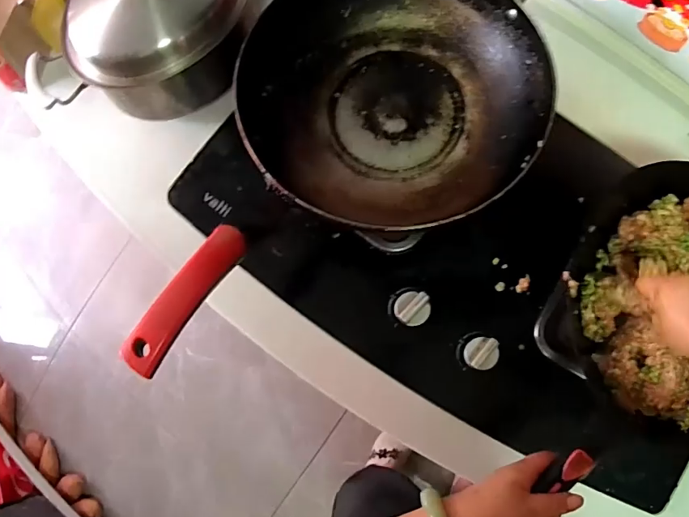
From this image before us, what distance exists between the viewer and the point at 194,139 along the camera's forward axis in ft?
1.979

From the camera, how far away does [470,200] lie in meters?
0.490

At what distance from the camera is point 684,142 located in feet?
1.936

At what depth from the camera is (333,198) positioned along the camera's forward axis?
51.0 centimetres

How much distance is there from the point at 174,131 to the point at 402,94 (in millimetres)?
295

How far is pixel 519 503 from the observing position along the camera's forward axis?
346mm

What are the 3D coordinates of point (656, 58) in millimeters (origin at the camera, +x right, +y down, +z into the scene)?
(425, -274, 548)

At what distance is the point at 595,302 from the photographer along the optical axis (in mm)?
449

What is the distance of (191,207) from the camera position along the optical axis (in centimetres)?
58.9

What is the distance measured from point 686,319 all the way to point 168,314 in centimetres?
42.3

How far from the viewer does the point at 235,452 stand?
1342 millimetres

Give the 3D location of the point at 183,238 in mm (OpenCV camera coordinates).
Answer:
(-202, -18, 597)

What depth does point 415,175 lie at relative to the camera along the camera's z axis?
530 millimetres

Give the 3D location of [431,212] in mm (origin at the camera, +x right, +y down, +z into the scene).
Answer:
(88, -46, 499)
